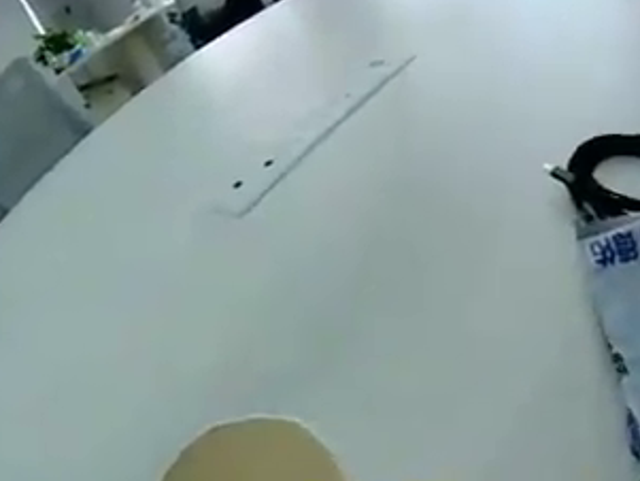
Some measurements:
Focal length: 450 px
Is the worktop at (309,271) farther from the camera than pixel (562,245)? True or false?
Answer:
true
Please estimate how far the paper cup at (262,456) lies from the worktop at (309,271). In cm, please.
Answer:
Close to 17.4 cm.
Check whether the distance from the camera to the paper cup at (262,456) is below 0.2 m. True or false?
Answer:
true
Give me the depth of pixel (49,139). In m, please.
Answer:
That's 0.929 m.
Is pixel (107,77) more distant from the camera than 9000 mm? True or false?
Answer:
false
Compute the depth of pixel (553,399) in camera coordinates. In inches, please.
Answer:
Roughly 6.8 in.
